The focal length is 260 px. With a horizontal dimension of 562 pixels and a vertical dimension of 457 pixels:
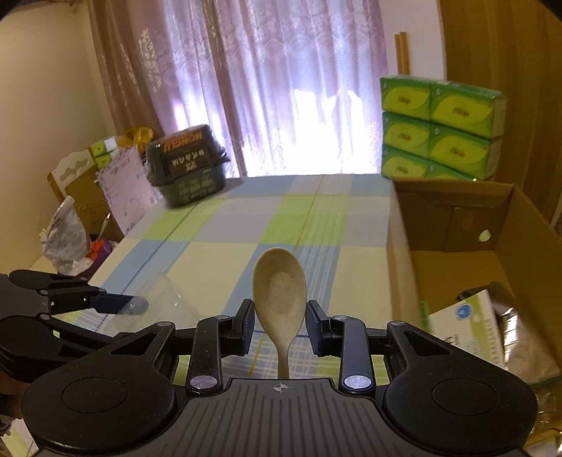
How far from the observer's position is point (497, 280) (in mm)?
300

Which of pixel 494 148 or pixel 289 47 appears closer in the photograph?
pixel 494 148

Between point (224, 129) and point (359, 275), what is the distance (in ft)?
4.351

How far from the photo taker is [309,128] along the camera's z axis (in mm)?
1384

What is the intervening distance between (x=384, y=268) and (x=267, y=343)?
0.669 ft

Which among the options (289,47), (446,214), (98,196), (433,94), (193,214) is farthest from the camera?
(289,47)

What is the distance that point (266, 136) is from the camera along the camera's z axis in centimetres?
143.8

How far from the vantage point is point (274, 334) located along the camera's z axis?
0.132 meters

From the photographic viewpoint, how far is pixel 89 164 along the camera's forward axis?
1.217 meters

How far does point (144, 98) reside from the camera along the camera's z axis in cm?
138.4

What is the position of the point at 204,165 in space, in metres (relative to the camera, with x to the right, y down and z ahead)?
(-0.180, -0.186, 0.591)

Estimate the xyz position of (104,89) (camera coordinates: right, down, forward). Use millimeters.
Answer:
(-1286, -1123, 1356)

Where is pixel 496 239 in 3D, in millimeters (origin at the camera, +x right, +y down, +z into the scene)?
(362, -7, 331)

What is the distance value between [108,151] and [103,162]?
0.084m

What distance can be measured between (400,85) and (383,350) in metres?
0.538

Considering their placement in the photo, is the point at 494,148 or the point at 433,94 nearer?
the point at 494,148

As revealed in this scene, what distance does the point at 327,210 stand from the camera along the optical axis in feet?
1.705

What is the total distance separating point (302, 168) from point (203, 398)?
1.568 m

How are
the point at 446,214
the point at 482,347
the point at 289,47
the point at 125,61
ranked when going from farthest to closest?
the point at 125,61 → the point at 289,47 → the point at 446,214 → the point at 482,347

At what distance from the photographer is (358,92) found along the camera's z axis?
46.35 inches

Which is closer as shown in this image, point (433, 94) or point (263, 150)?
point (433, 94)

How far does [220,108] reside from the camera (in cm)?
133.1

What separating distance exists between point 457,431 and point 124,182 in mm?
1417
